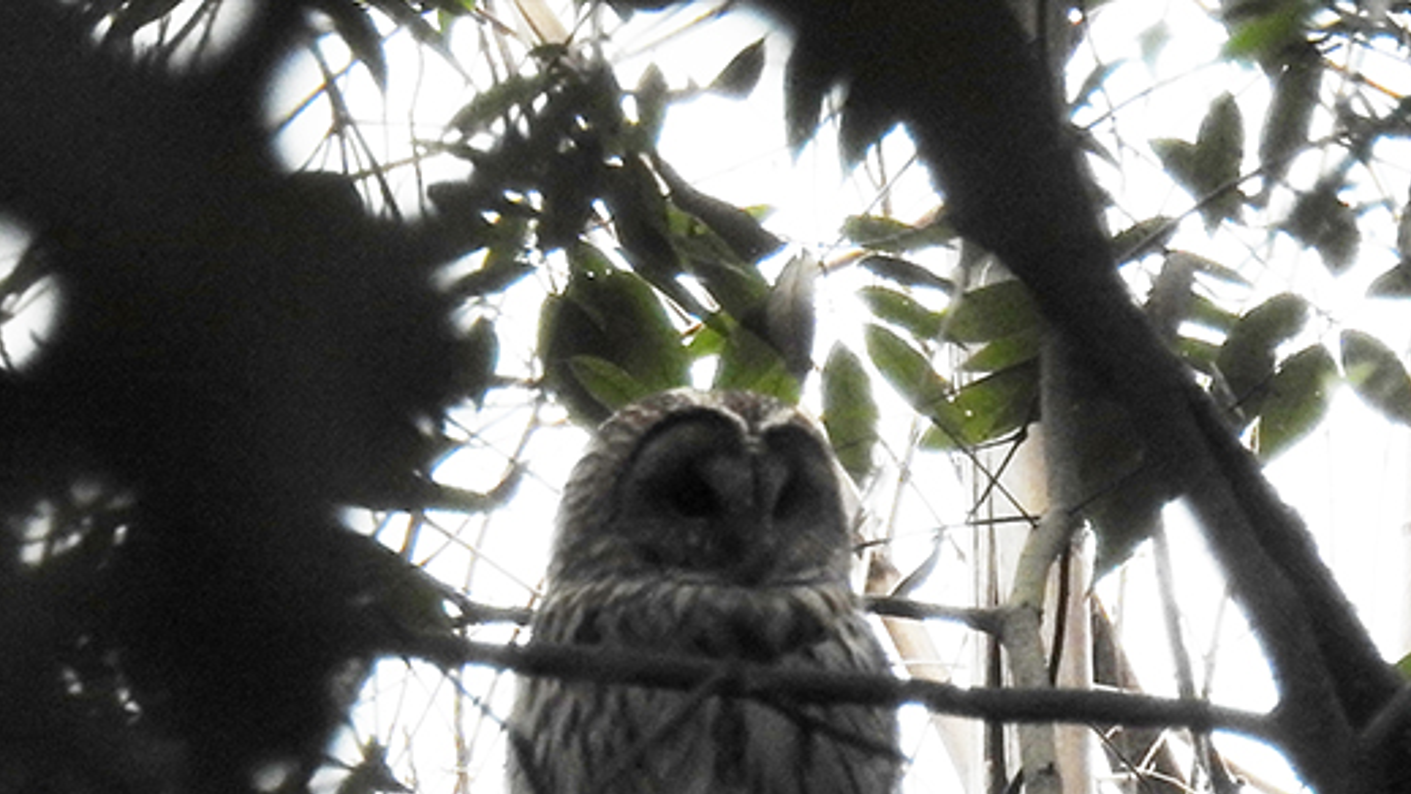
Does the green leaf located at (1211, 161) have a width larger than 0.02 metres? Reply YES or NO.
=> YES
what depth is the green leaf located at (1211, 161) at
=> Approximately 1.78 metres
